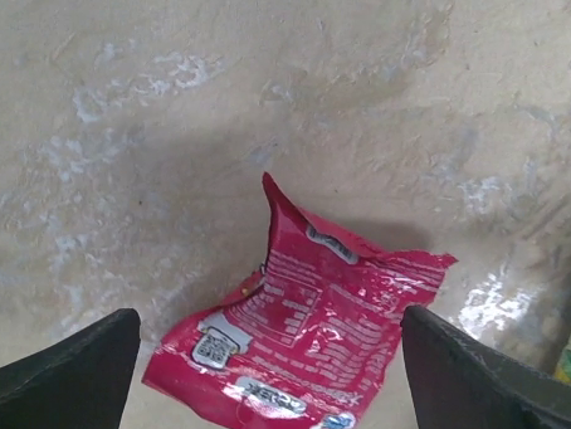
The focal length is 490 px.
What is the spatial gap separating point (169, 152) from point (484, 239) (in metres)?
0.125

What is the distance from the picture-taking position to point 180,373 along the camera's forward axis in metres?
0.182

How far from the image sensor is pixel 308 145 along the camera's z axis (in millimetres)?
182

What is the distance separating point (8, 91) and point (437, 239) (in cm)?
16.7

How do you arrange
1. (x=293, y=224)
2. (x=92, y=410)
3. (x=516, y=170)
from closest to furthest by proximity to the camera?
(x=92, y=410)
(x=293, y=224)
(x=516, y=170)

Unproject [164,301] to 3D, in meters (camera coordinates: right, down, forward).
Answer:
(-0.047, 0.034, 0.191)

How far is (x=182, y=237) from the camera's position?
18.7 centimetres

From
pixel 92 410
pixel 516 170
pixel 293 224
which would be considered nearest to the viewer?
pixel 92 410

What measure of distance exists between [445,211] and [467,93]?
4.4 centimetres

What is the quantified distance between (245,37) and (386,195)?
77mm

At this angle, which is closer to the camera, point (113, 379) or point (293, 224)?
point (113, 379)

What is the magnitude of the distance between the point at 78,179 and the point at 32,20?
5.6cm

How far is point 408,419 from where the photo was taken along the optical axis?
0.666 feet

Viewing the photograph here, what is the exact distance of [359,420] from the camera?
20.1cm

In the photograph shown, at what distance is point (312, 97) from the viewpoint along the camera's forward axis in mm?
179

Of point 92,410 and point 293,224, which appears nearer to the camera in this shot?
point 92,410

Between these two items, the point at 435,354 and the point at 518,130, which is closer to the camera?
the point at 435,354

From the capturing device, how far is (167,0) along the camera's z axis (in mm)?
172

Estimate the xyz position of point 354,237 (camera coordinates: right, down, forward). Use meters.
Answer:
(0.025, 0.008, 0.175)

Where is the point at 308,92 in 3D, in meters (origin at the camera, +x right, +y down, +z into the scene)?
(0.008, -0.044, 0.178)

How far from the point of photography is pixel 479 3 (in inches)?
6.86

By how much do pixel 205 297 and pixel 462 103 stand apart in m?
0.122

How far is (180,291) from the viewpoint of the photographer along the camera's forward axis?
19.1cm
